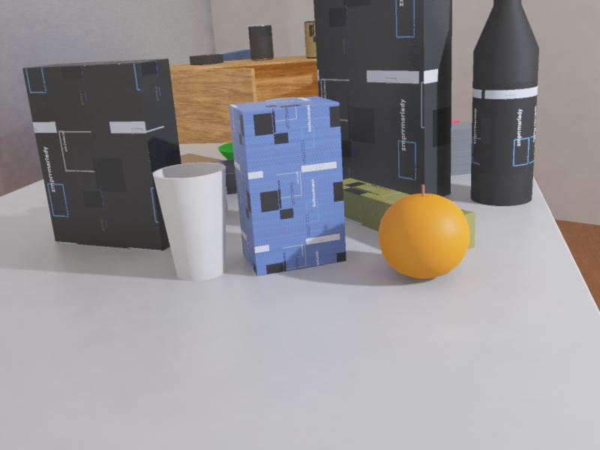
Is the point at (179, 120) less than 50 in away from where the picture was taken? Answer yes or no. no
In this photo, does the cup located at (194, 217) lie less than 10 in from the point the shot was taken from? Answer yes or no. no
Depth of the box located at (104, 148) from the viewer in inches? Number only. 27.5
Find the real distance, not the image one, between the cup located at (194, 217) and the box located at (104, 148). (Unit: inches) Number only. 6.7
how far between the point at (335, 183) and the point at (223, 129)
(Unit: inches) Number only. 48.7
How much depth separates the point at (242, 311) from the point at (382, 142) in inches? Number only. 12.0
